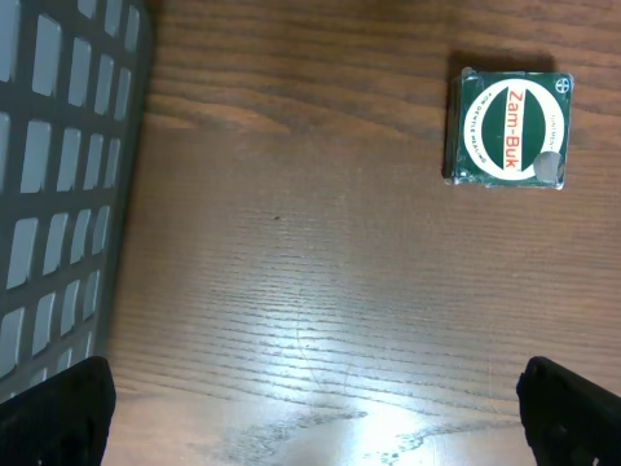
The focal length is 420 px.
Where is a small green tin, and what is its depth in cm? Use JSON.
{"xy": [509, 114], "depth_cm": 23.2}
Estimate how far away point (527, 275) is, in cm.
26.5
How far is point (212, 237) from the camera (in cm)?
27.5
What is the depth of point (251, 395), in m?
0.284
